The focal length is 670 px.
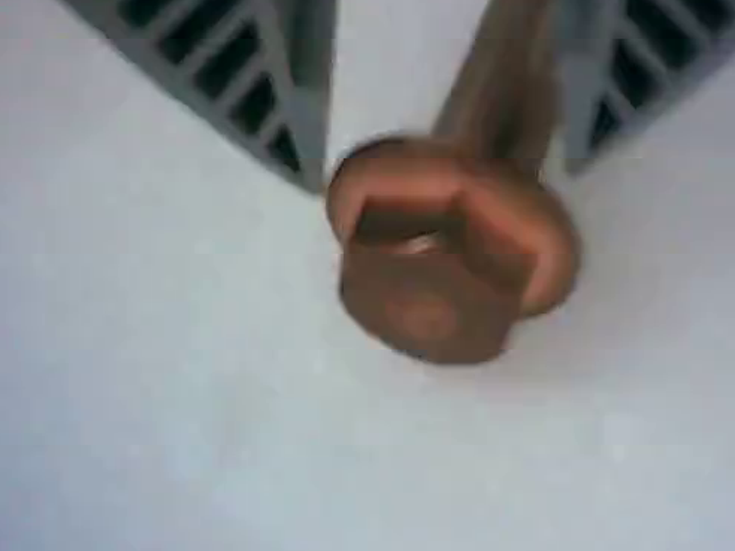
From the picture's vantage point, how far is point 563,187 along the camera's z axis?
0.436 ft

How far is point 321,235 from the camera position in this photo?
0.14m

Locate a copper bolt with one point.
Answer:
(444, 263)

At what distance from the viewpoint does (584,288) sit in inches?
5.58

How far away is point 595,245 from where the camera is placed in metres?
0.14
